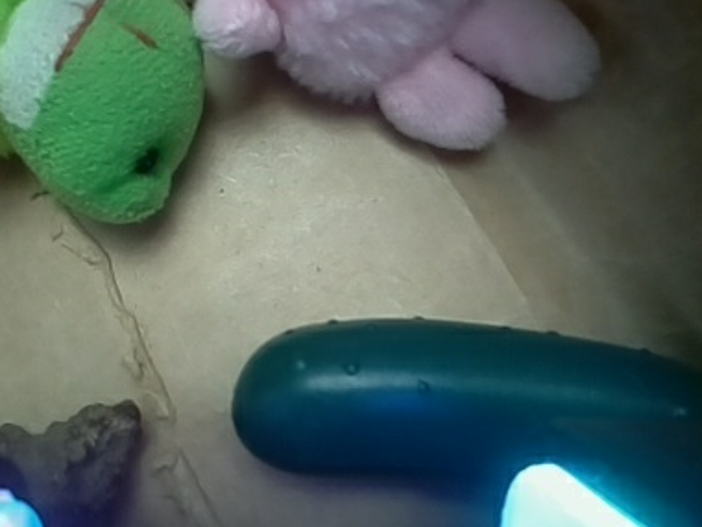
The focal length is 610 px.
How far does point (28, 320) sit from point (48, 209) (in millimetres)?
21

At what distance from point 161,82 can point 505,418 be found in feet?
0.217

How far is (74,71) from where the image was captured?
0.252 feet

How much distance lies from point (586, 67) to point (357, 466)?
2.70 inches

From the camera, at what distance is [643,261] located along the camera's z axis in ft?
0.352

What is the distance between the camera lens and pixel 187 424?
0.337 feet

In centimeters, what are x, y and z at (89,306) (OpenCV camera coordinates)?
(-4.7, 0.8, 10.5)

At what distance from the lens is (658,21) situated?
0.314 feet

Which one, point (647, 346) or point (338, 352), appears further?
point (647, 346)

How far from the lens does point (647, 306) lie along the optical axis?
10.8 cm

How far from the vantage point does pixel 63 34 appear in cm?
7.6

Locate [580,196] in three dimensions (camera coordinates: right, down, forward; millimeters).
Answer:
(39, -11, 110)

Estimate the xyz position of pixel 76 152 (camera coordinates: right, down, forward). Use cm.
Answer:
(-3.8, -1.6, 8.1)

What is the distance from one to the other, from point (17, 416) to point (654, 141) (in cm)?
11.7

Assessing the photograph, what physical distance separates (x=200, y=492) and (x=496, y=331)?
0.055 meters

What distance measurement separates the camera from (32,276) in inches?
4.12

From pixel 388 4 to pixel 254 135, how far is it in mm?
34

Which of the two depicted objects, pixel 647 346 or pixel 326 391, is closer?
pixel 326 391

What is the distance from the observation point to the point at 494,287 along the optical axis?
110 millimetres

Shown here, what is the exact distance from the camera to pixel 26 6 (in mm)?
77
